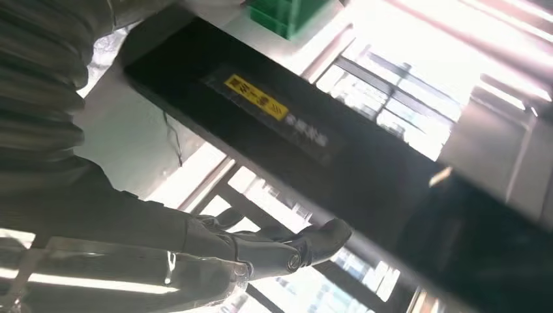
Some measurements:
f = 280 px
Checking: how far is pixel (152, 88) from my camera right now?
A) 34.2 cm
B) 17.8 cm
A
